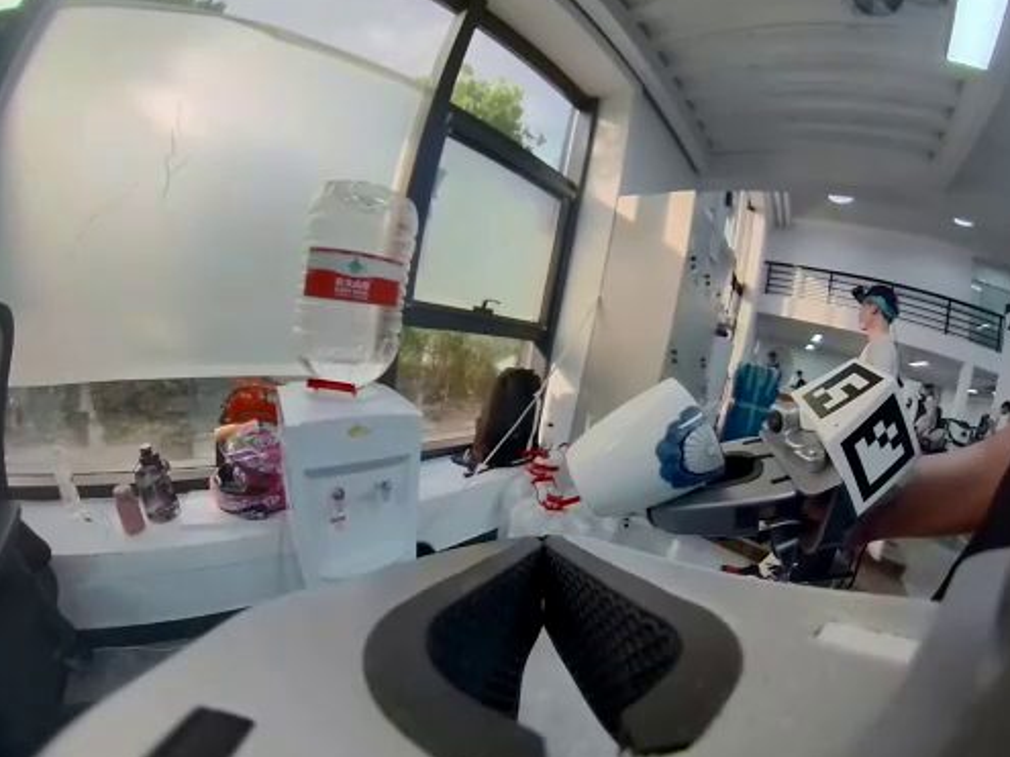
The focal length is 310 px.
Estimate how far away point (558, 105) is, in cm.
152.9
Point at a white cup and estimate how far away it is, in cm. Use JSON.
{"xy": [653, 447], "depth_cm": 18.4}
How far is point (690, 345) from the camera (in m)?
1.548
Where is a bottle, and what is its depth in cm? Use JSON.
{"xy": [364, 227], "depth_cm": 53.7}
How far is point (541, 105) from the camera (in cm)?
144.5
